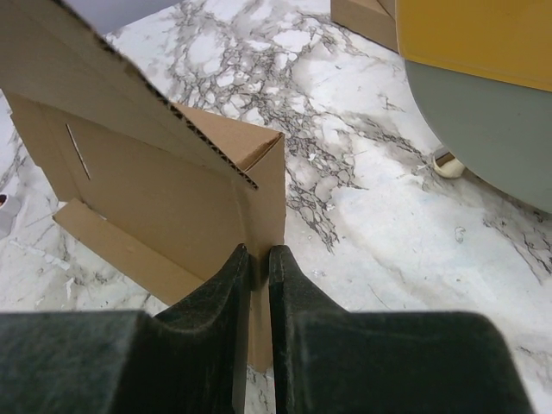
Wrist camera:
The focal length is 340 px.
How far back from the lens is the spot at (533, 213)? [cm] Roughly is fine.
21

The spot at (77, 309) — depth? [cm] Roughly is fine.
25

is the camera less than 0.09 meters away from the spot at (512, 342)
no

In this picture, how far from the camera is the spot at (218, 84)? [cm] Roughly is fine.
39

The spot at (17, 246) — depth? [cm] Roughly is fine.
31

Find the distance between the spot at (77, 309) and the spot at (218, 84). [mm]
272

